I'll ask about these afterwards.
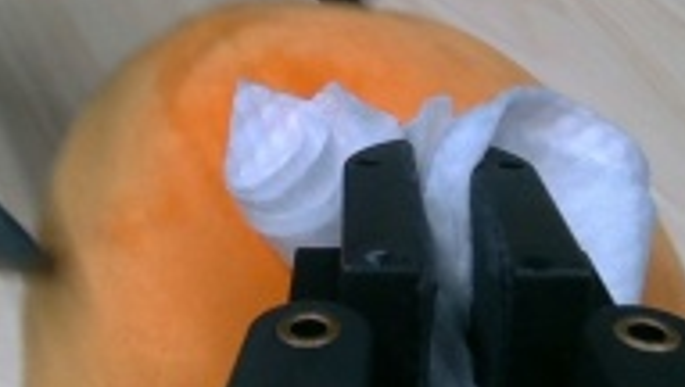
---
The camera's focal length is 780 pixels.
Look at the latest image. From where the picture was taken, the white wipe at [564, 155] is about 11.7 cm away.
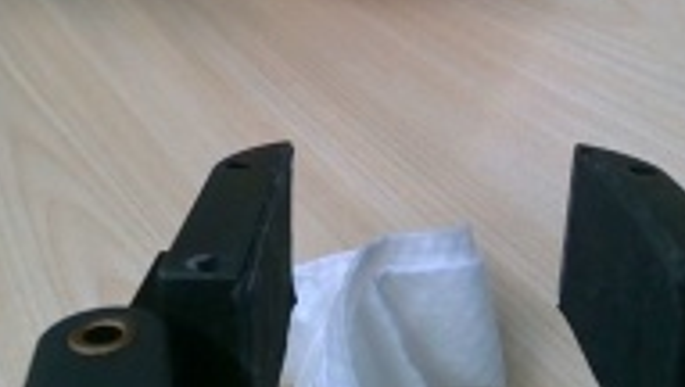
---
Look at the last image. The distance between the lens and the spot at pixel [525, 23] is 23.4 cm.
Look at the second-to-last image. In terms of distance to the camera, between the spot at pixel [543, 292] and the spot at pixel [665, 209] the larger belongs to the spot at pixel [665, 209].
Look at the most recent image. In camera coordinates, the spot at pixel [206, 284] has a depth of 7.1 cm.
